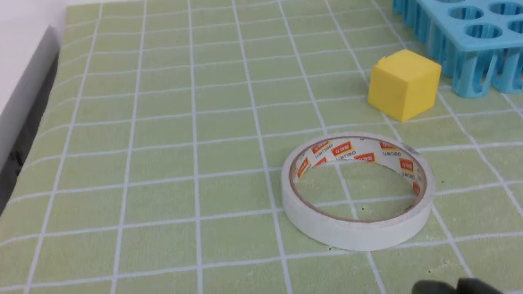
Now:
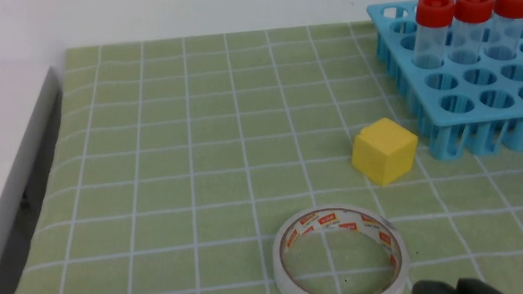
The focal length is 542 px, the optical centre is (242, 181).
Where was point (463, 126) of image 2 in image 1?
[490, 58]
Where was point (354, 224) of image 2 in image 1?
[372, 155]
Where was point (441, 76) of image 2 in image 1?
[464, 10]
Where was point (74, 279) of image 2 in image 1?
[61, 208]
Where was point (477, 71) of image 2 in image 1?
[503, 5]
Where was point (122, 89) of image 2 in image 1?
[122, 40]
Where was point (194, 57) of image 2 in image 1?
[199, 12]
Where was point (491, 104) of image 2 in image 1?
[520, 31]
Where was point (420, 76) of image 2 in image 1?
[442, 8]
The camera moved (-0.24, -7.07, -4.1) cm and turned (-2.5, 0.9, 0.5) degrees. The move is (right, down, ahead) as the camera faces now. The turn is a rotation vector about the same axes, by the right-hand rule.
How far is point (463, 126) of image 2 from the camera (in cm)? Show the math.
Same point in image 1: (490, 58)
Lens distortion: small
With the camera's turn undone = (490, 58) rotated by (2.5, -0.9, -0.5) degrees = (481, 32)
Parallax in y = 32 - 126 = -94 px
Pixels from centre = 32 - 181 = -149 px
Depth = (focal length × move down - pixels from centre × move ahead) / parallax = (542 × (-7.07) - (-149) × (-4.1)) / (-94) = (-3831.94 - 610.9) / (-94) = -4442.84 / (-94) = 47.3 cm
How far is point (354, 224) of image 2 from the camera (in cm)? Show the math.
Same point in image 1: (372, 155)
Lens distortion: small
With the camera's turn undone = (372, 155) rotated by (2.5, -0.9, -0.5) degrees = (363, 130)
Parallax in y = 130 - 224 = -94 px
Pixels from centre = 130 - 181 = -51 px
Depth = (focal length × move down - pixels from centre × move ahead) / parallax = (542 × (-7.07) - (-51) × (-4.1)) / (-94) = (-3831.94 - 209.1) / (-94) = -4041.04 / (-94) = 43.0 cm
